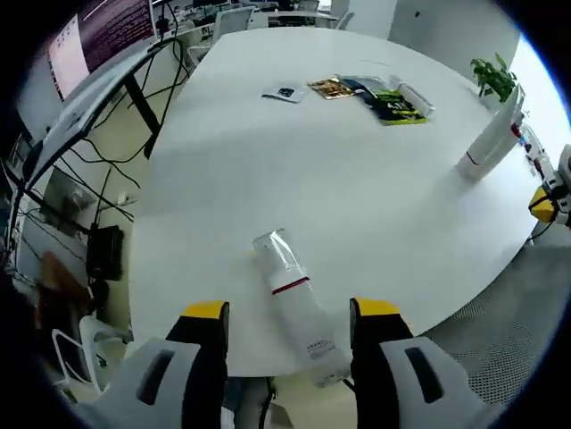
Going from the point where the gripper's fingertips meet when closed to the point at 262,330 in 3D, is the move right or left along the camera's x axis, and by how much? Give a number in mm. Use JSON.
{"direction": "left", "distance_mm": 18}

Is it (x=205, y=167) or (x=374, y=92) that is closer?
(x=205, y=167)

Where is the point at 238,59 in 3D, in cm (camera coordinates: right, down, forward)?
(-12.8, -39.4, 34.7)

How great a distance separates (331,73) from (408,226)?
0.327 meters

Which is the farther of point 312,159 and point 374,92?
point 374,92

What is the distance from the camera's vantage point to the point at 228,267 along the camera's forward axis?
0.151m

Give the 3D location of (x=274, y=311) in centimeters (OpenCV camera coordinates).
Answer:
(-1.2, 7.7, 13.7)

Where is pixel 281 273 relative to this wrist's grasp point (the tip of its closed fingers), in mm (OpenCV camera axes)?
(-3, -10, 1)

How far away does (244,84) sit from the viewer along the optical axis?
276mm

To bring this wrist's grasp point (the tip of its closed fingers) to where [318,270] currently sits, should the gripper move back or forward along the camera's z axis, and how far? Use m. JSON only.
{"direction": "forward", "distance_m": 0.026}

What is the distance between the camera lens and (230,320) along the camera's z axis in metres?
0.133

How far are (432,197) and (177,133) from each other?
0.352 metres

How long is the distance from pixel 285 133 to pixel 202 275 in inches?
7.12

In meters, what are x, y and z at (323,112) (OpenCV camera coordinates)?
(0.048, -0.143, 0.234)

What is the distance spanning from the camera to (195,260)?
15.3 cm

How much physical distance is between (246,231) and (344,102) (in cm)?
24.1

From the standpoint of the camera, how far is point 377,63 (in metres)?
0.359

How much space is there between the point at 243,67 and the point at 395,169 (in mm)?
376

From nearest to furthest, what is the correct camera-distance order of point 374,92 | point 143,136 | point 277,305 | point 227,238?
point 277,305
point 227,238
point 374,92
point 143,136

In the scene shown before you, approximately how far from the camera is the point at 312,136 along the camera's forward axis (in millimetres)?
212

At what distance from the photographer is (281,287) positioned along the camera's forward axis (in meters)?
0.122

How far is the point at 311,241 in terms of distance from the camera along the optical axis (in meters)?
0.160

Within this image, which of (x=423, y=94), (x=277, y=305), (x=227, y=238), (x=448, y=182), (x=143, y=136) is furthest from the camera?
(x=143, y=136)

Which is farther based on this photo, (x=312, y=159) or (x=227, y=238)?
(x=312, y=159)

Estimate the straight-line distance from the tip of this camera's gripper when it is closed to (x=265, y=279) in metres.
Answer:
0.029

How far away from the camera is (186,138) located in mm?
218

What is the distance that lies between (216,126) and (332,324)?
0.871 ft
